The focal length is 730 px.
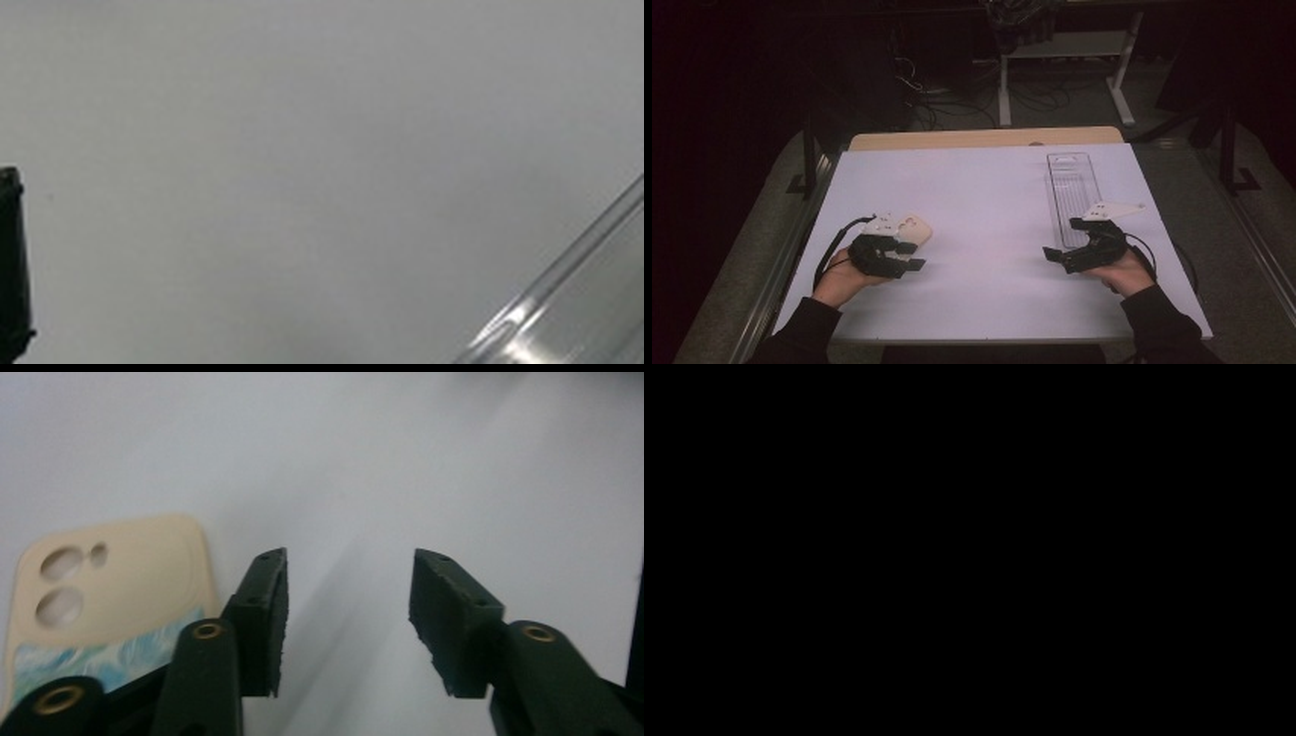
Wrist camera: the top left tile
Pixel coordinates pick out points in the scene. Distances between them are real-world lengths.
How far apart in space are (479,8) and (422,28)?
0.069ft

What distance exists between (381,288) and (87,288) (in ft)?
0.273

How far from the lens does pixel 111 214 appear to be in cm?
21.8

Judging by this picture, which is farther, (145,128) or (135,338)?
(145,128)

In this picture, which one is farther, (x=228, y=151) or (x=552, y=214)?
(x=228, y=151)

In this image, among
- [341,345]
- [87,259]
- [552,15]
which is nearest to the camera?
[341,345]

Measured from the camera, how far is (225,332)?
19.3 cm

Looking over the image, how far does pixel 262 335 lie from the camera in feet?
0.625

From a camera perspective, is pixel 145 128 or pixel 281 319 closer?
pixel 281 319

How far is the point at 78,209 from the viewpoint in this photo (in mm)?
222

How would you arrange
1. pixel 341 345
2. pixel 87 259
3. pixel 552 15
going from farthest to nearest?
pixel 552 15 → pixel 87 259 → pixel 341 345

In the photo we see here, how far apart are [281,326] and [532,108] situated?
9.8 cm

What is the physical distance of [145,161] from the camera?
228 mm

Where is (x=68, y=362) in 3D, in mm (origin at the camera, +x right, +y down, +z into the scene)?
(-68, 48, 194)

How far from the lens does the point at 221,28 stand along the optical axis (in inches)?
10.14

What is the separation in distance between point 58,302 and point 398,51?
131 millimetres

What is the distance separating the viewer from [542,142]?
0.211 metres

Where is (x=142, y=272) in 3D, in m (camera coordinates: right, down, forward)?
(-0.051, 0.025, 0.206)

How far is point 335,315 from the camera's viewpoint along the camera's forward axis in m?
0.191

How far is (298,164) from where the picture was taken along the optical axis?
21.9 cm

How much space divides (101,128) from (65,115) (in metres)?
0.016

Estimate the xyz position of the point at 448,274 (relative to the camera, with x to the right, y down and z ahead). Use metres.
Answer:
(0.033, 0.024, 0.193)

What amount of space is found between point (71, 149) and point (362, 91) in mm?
97
